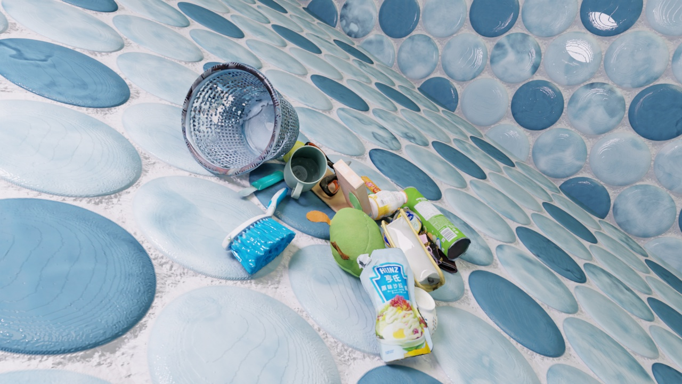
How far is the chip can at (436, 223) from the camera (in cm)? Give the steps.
Edge pixels: (403, 190), (466, 250)
Real size across the view: about 22.0 cm
Size in pixels = sqrt((466 - 403)^2 + (250 - 190)^2) = 87 px
Focal length: about 490 px
Distance = focal length * real size / size in pixels = 490 * 22.0 / 87 = 123.9 cm
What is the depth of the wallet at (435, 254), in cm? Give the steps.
Edge pixels: (418, 233), (456, 272)
Real size across the view: about 13.5 cm
Size in pixels = sqrt((456 - 418)^2 + (272 - 233)^2) = 54 px
Distance = focal length * real size / size in pixels = 490 * 13.5 / 54 = 122.5 cm
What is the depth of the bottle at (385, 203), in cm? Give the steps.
Edge pixels: (371, 208), (406, 195)
Real size across the view: about 9.0 cm
Size in pixels = sqrt((406 - 371)^2 + (208 - 195)^2) = 37 px
Distance = focal length * real size / size in pixels = 490 * 9.0 / 37 = 119.2 cm
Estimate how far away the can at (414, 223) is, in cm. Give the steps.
Edge pixels: (382, 237), (420, 219)
Real size across the view: about 10.0 cm
Size in pixels = sqrt((420 - 382)^2 + (237 - 219)^2) = 42 px
Distance = focal length * real size / size in pixels = 490 * 10.0 / 42 = 116.7 cm
